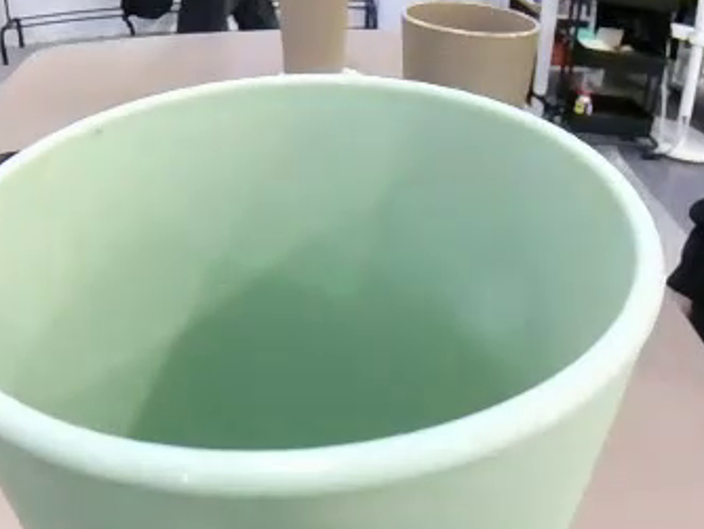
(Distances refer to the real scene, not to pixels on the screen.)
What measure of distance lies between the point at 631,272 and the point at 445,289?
0.044m

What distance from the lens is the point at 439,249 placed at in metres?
0.118

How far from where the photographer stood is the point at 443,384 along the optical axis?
127 mm

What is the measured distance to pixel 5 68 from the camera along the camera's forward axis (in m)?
3.834

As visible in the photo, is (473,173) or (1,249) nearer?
(1,249)

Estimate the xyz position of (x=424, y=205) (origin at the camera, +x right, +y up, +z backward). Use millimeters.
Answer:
(11, 9, -117)

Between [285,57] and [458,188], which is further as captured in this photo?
[285,57]

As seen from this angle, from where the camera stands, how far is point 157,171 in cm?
11.0

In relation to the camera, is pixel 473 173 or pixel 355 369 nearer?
pixel 473 173

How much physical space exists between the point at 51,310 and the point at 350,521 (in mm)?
62

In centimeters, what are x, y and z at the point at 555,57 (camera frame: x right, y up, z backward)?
(83.0, 85.5, -298.9)

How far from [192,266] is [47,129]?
66.4cm

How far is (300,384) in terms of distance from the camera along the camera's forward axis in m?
0.135

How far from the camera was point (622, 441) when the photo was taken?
14.61 inches

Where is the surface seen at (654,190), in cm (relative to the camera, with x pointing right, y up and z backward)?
(113.7, 30.1, -273.5)

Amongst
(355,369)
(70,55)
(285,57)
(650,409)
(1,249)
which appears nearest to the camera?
(1,249)

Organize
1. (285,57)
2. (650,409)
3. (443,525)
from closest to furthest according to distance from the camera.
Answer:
(443,525) < (650,409) < (285,57)

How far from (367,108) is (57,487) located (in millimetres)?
75

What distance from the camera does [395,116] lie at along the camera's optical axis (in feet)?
0.372

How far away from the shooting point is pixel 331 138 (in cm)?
11.6

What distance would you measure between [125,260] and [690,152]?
3297mm

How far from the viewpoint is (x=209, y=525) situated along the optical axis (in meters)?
0.055

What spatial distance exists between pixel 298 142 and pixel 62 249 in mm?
39
